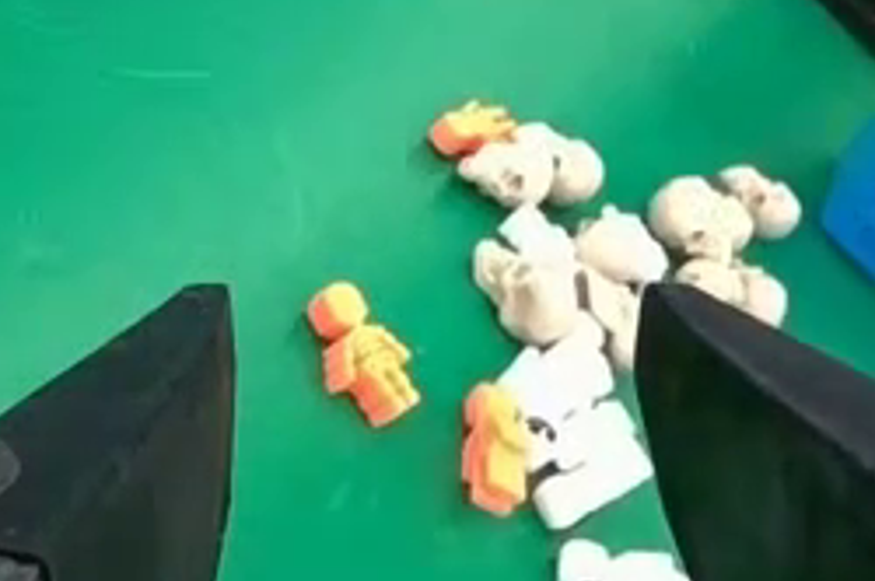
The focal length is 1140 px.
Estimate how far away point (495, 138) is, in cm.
35.6
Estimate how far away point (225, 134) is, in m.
0.298
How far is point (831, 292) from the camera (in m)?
0.447
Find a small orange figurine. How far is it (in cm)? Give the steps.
Location: (498, 446)
Edge pixels: (495, 386), (495, 512)
Size in the image = 512 − 386 = 126 px
Real size ≈ 3.0 cm
Distance from the camera = focal length × real size / size in the image = 1140 × 3.0 / 126 = 27.1 cm
